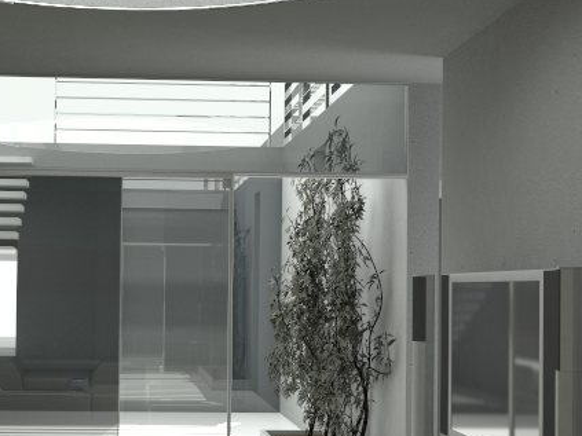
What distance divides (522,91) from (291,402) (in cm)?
771

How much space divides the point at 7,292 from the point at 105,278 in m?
0.60

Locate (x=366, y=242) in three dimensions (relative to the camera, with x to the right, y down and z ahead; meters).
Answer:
(0.55, 0.18, 9.03)

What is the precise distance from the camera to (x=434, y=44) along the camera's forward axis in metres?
6.63

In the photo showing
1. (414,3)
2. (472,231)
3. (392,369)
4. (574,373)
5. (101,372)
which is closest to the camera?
(574,373)

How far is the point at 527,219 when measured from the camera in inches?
216

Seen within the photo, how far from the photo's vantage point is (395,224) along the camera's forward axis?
8096mm

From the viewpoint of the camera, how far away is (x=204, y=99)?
7636 millimetres

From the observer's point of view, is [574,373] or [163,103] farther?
[163,103]

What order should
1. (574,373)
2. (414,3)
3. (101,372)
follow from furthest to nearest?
1. (101,372)
2. (414,3)
3. (574,373)

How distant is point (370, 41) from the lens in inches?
258

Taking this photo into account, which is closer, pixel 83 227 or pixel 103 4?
pixel 103 4

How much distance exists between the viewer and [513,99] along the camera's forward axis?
225 inches

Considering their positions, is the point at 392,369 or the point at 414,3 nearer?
the point at 414,3

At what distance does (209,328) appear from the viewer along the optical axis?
7518 millimetres

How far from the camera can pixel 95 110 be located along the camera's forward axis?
24.7 ft

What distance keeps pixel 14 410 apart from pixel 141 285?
42.9 inches

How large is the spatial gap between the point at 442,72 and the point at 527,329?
118 inches

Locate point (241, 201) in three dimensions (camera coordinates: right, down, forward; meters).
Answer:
(-0.56, -0.18, 13.79)

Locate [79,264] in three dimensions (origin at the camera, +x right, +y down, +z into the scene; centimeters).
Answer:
(-130, 29, 743)

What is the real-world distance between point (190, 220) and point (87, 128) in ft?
2.82

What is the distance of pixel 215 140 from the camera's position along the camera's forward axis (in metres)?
7.63

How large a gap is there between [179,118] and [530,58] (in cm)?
273
